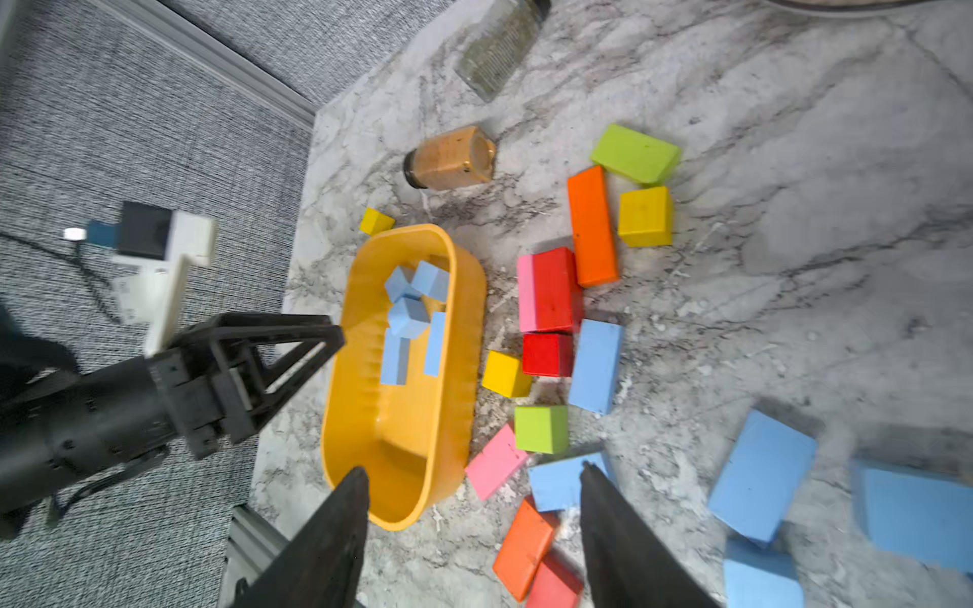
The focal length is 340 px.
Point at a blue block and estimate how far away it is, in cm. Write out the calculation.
Location: (772, 459)
Endpoints: (735, 529), (787, 426)
Apparent size = √((787 − 735)² + (529 − 426)²) = 115 px
True size ≈ 6.0 cm
Depth = focal length × true size / apparent size = 340 × 6.0 / 115 = 17.7 cm
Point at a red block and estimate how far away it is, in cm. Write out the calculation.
Location: (549, 349)
Endpoints: (523, 354), (573, 355)
Apparent size = √((573 − 523)² + (355 − 354)²) = 50 px
True size ≈ 3.9 cm
Depth = focal length × true size / apparent size = 340 × 3.9 / 50 = 26.5 cm
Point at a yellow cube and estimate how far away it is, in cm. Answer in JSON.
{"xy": [646, 205], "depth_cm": 23.5}
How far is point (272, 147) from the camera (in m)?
0.733
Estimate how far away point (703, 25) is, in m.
0.266
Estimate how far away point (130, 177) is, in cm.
55.9
